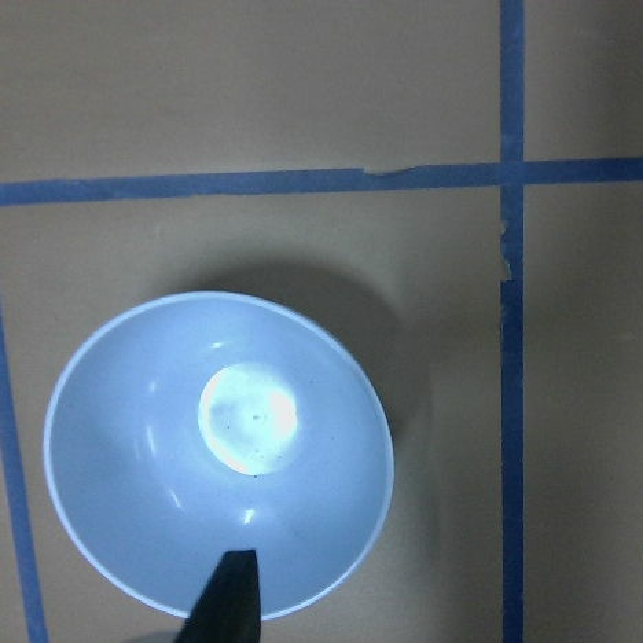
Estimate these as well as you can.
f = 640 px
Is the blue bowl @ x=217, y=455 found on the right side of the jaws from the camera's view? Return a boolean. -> False
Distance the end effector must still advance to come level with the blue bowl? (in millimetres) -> Roughly 129mm.
